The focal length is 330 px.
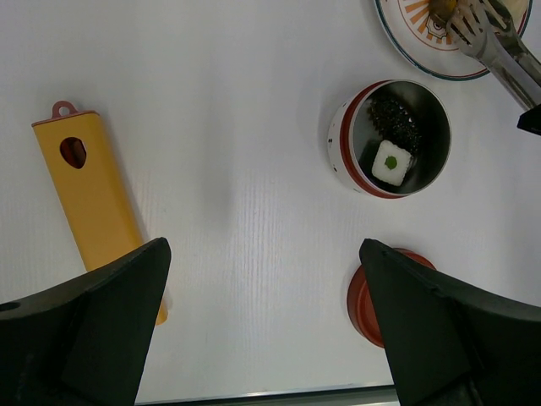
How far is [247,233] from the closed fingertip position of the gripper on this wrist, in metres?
0.19

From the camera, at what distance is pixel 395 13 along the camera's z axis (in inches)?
13.82

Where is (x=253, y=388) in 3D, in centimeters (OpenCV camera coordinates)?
(-2.0, 19.9, 35.6)

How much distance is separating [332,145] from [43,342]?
296mm

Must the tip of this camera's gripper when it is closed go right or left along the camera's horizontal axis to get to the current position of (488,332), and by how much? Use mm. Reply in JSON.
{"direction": "right", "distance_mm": 46}

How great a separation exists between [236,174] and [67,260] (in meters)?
0.18

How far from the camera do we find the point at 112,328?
0.311 ft

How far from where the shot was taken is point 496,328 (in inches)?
2.50

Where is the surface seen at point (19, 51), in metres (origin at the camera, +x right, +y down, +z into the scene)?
(-0.218, -0.134, 0.281)

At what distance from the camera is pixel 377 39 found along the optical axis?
0.35 m

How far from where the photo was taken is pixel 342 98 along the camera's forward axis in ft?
1.15

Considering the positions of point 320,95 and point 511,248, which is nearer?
point 320,95

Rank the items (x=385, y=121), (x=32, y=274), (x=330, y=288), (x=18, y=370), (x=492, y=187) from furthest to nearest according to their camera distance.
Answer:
(x=492, y=187) → (x=330, y=288) → (x=385, y=121) → (x=32, y=274) → (x=18, y=370)

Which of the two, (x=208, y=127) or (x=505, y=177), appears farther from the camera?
(x=505, y=177)

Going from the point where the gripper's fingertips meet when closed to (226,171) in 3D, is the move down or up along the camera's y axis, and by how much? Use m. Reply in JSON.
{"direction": "up", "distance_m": 0.054}

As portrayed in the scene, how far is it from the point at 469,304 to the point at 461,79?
362 millimetres

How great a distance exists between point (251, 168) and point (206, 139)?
5.3 centimetres

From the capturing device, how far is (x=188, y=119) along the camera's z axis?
0.32 meters

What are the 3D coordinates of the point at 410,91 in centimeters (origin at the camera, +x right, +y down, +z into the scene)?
(13.6, -11.2, 32.1)

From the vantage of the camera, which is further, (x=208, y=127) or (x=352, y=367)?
(x=352, y=367)

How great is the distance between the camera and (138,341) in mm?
113

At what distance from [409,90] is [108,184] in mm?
294

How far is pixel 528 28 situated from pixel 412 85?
0.22 metres

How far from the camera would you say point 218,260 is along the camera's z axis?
0.34 metres

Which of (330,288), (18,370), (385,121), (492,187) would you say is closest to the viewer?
(18,370)

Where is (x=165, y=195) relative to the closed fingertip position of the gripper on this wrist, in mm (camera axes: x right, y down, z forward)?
(-101, -29, 169)

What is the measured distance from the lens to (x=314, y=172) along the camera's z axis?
0.35 m
